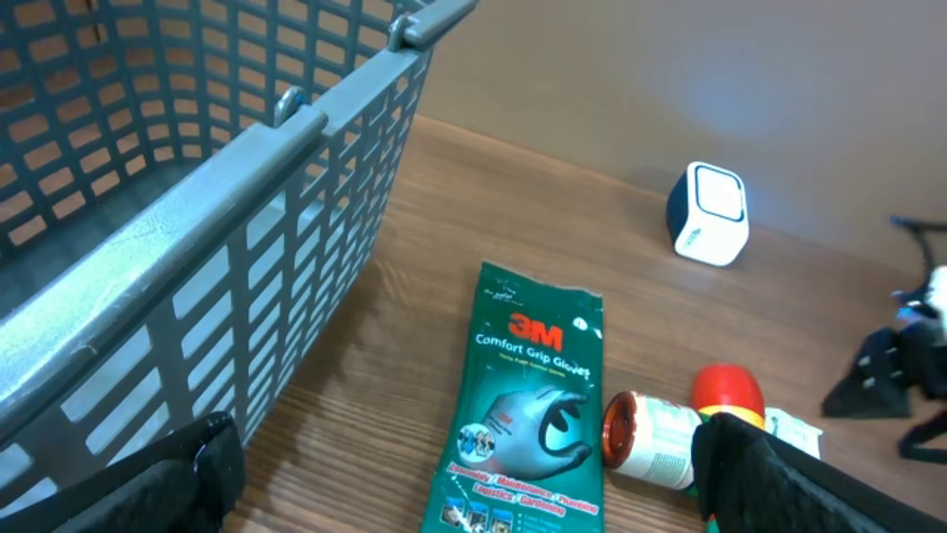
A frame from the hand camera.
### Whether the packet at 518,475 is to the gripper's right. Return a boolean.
true

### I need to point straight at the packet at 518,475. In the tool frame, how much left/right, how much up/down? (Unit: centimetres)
right 3.2 cm / down 22.4 cm

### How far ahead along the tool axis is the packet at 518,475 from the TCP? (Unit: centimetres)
18.2 cm

